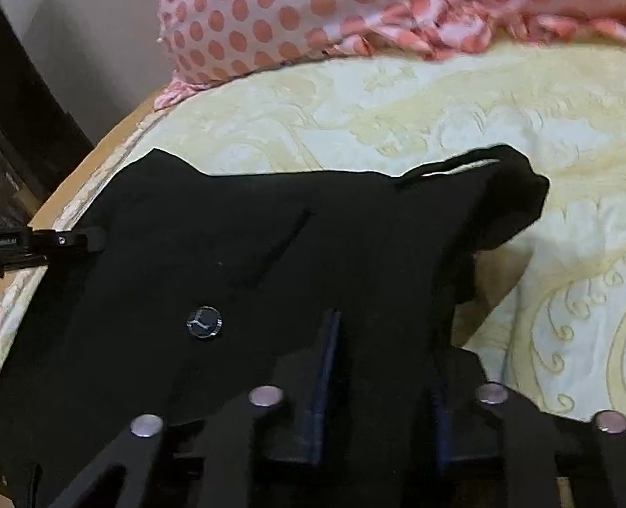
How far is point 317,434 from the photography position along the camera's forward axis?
0.07 meters

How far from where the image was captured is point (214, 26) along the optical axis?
0.43 metres

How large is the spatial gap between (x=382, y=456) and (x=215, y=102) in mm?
455

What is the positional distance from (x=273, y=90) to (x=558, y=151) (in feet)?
0.98

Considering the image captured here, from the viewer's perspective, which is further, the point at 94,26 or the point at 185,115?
the point at 94,26

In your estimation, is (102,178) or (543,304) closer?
(543,304)

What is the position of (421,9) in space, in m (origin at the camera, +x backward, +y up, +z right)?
(-0.292, 0.214, 0.089)

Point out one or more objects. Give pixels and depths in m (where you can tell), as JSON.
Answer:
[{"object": "waistband", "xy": [483, 187]}, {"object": "button", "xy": [203, 321]}, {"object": "black pants", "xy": [277, 252], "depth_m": 0.172}]

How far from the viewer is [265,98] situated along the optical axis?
383mm

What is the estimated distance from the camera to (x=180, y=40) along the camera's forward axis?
1.580ft

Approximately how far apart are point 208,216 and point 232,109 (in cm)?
22.8

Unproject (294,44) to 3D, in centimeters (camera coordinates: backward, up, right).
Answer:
(-39.2, 22.5, -2.7)

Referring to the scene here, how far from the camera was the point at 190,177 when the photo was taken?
0.915 feet

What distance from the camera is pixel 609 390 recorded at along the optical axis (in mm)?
93

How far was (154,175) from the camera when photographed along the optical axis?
31.4cm

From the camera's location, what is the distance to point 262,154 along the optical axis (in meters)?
0.29

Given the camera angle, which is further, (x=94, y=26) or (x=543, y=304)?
(x=94, y=26)

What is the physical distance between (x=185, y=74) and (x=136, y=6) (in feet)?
1.08
